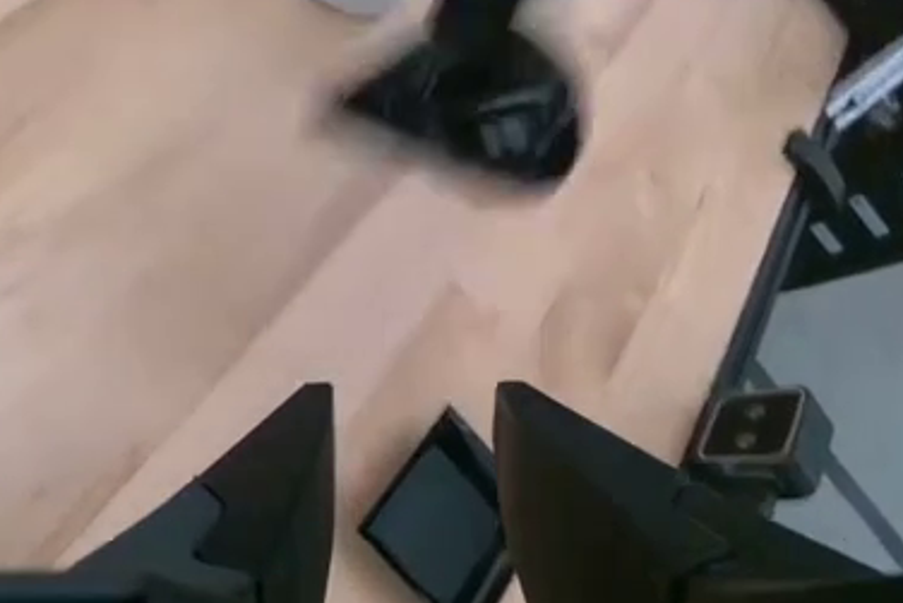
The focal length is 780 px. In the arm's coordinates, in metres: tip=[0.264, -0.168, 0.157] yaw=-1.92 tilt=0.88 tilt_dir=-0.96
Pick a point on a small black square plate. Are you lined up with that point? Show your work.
Small black square plate: pixel (431, 529)
Where the gripper would land, going straight down: (80, 500)
Gap right in the image: about 0.124 m
Gap up in the image: about -0.007 m
Image right, in the arm's axes = (cos(yaw), sin(yaw)) = (cos(-1.92), sin(-1.92)) = (-0.342, -0.940)
Image up, in the arm's axes = (-sin(yaw), cos(yaw)) = (0.940, -0.342)
Move = gap right * image right + gap up * image up = 0.124 * (-0.342, -0.940) + (-0.007) * (0.940, -0.342) = (-0.049, -0.114) m
Goal = tip + move = (0.264, -0.168) + (-0.049, -0.114) = (0.215, -0.282) m
Distance to move = sqrt((-0.049)^2 + (-0.114)^2) = 0.124 m
Lined up (within 0.02 m)? 0.124 >= 0.02, so no
